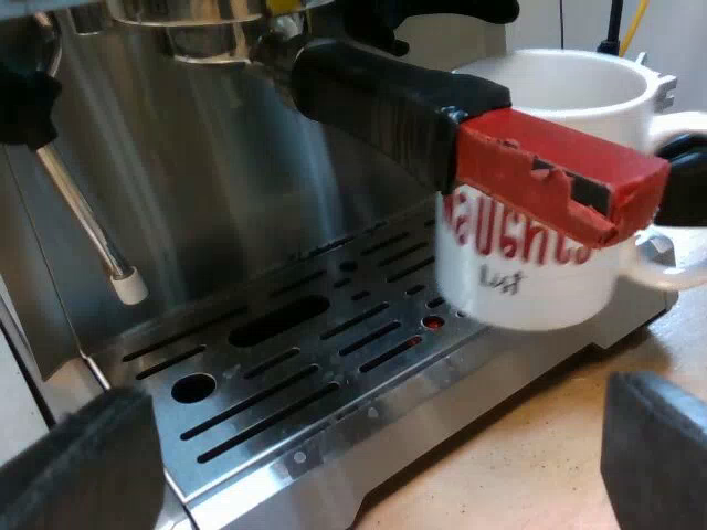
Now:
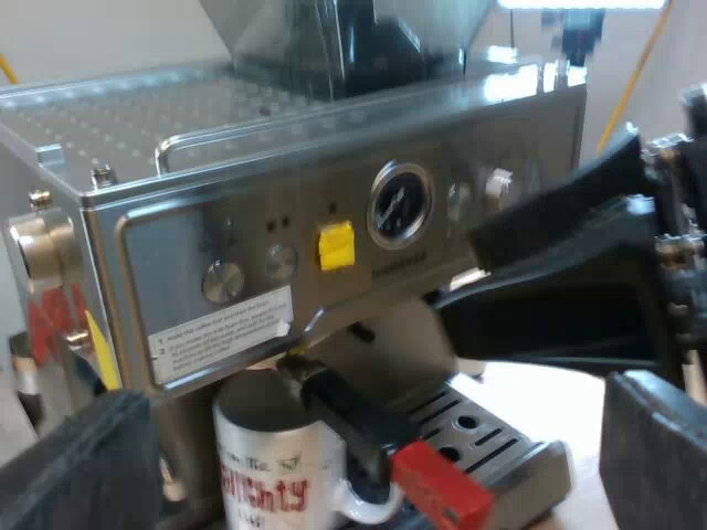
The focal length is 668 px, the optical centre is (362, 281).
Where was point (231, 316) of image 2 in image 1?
out of view
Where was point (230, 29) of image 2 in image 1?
out of view
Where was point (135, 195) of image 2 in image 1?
out of view
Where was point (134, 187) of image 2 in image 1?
out of view
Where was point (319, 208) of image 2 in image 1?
out of view
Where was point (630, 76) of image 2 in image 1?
out of view
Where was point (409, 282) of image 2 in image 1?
out of view
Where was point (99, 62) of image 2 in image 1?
out of view
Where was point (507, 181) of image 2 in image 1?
out of view
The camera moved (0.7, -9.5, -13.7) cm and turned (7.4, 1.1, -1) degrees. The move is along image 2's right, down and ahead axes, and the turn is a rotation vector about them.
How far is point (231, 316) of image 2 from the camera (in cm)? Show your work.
In image 1: out of view, so can't triangulate
Depth ≈ 30.0 cm
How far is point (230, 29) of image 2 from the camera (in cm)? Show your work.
In image 1: out of view, so can't triangulate
Depth ≈ 43.3 cm
